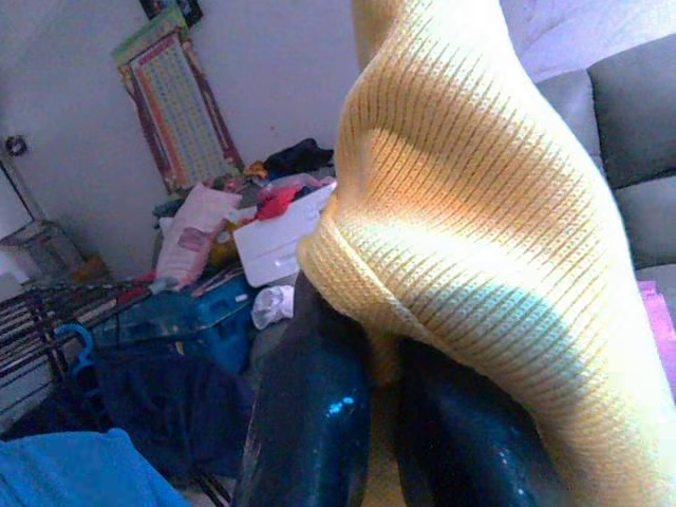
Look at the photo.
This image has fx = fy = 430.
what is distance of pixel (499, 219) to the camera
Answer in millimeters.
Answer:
64mm
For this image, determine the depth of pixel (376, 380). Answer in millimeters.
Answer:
66mm
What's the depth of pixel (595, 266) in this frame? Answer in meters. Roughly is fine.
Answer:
0.06m
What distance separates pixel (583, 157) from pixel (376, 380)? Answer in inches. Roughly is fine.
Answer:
2in
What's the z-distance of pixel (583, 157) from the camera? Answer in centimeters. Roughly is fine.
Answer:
6cm
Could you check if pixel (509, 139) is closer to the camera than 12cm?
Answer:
yes
